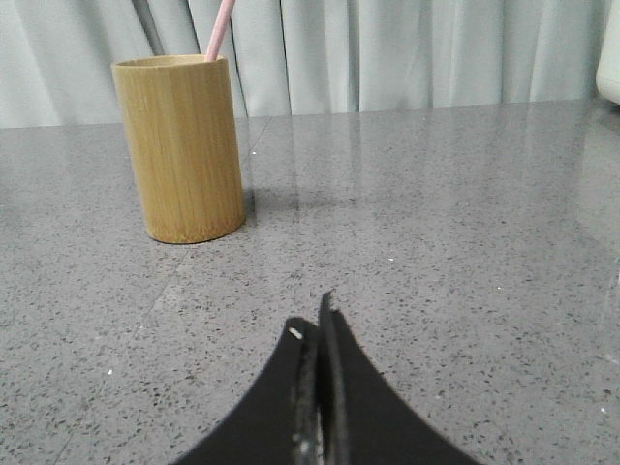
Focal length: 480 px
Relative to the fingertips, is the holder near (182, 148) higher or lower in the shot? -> higher
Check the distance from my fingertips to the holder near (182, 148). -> approximately 250 mm
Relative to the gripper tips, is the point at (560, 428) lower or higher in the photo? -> lower
